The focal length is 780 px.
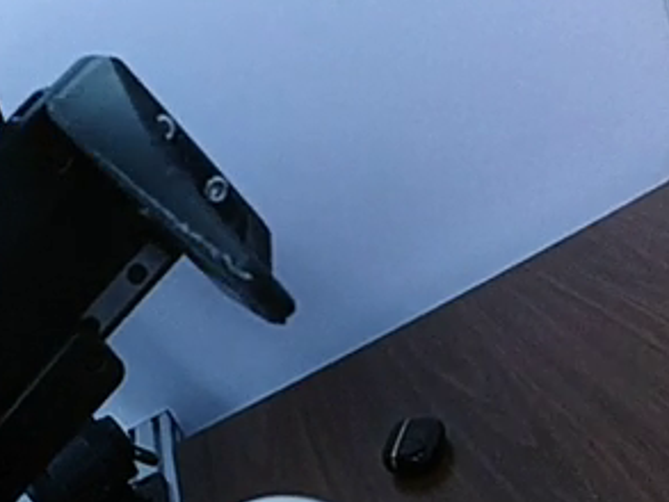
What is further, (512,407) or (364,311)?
(364,311)

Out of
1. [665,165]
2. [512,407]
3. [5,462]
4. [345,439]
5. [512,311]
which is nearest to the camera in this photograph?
[5,462]

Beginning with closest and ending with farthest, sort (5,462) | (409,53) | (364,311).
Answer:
(5,462) → (409,53) → (364,311)

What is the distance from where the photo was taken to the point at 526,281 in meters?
0.746

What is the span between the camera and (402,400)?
654 millimetres

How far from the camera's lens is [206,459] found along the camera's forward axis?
693mm

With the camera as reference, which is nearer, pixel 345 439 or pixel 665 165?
pixel 345 439

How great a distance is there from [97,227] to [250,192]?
0.551 m

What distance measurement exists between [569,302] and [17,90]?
53.6 cm

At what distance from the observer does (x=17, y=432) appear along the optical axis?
19.0cm

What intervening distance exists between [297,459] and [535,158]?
41.4 cm

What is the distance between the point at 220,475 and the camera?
2.170 ft

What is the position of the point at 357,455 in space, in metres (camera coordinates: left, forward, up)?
(-0.019, 0.611, -0.164)

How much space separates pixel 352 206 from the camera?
0.779m

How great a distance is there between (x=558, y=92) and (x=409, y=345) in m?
0.322

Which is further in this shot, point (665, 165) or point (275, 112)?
point (665, 165)

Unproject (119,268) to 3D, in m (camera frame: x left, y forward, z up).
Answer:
(0.058, 0.204, -0.004)

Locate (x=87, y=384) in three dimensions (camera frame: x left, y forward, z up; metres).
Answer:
(0.066, 0.197, -0.035)

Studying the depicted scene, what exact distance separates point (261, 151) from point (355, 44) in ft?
0.454

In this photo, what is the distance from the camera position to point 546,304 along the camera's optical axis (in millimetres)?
695

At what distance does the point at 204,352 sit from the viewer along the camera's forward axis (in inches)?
31.05

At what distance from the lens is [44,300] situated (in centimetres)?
19.4

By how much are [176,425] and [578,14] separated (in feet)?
2.039
